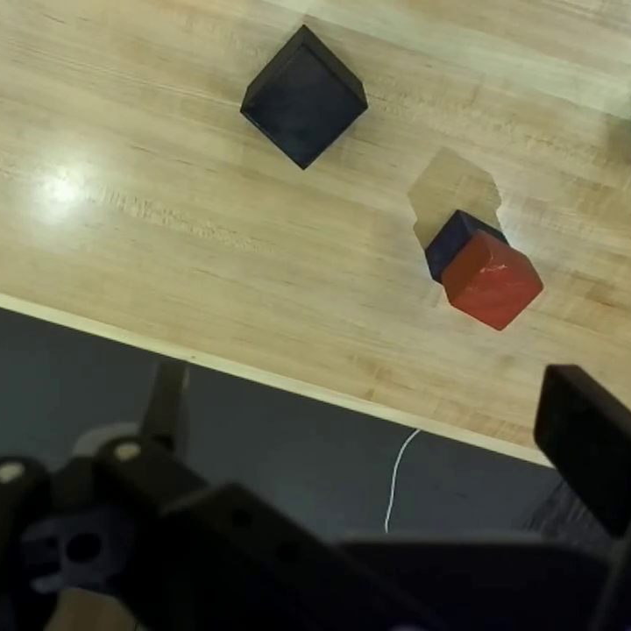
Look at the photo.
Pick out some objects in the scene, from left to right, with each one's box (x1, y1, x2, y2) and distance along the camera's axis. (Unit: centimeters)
1. black cube: [241, 25, 368, 169]; 45.7 cm
2. dark blue cube: [425, 209, 507, 283]; 54.1 cm
3. red cube: [443, 231, 543, 330]; 48.5 cm

